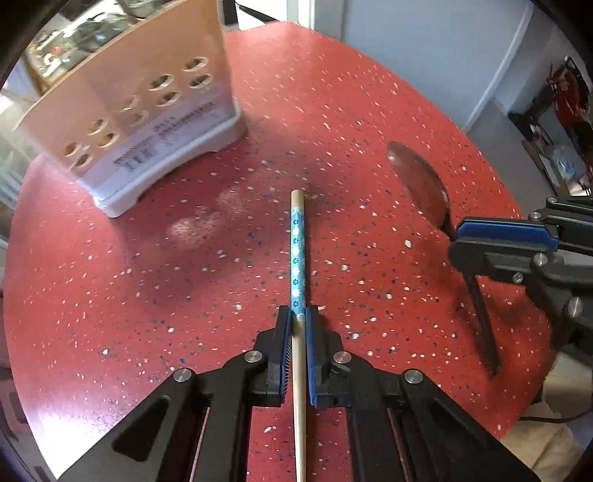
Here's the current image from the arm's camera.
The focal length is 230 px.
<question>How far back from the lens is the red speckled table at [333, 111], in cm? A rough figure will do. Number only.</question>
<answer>20</answer>
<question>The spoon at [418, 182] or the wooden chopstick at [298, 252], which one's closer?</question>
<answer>spoon</answer>
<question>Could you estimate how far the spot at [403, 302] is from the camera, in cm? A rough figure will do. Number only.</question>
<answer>15</answer>
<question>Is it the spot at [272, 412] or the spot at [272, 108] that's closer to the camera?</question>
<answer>spot at [272, 412]</answer>
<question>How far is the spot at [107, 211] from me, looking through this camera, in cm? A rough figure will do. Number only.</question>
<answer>15</answer>
